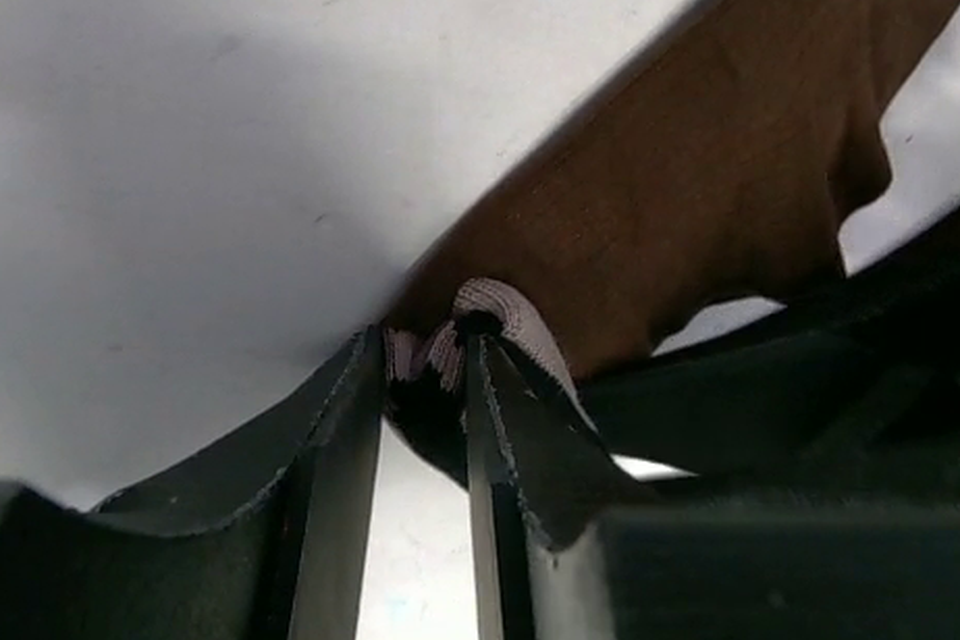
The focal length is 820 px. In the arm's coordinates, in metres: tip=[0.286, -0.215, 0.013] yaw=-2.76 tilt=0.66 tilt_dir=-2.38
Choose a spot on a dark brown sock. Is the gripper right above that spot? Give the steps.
Dark brown sock: at (707, 179)
Going straight down, the gripper lands at: (416, 345)
Error right in the picture ≈ 0.075 m
Error up in the picture ≈ 0.010 m
Picture right, in the arm's axes = (cos(yaw), sin(yaw)) = (cos(-2.76), sin(-2.76)) = (-0.928, -0.372)
Picture up, in the arm's axes = (-sin(yaw), cos(yaw)) = (0.372, -0.928)
Move = error right · picture right + error up · picture up = 0.075 · (-0.928, -0.372) + 0.010 · (0.372, -0.928) = (-0.066, -0.037) m
Target = tip + move = (0.286, -0.215) + (-0.066, -0.037) = (0.220, -0.252) m
Distance to move = √((-0.066)² + (-0.037)²) = 0.076 m
Lined up (within 0.02 m)? 0.076 ≥ 0.02, so no
